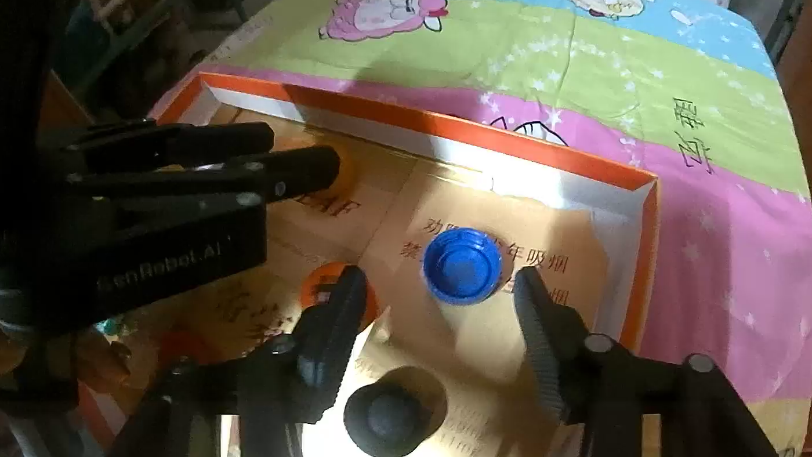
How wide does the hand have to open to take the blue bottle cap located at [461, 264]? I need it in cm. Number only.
3.1
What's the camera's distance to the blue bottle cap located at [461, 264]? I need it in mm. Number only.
141
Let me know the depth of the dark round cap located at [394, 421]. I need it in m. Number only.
0.100
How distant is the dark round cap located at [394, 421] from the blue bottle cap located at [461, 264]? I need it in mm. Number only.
67
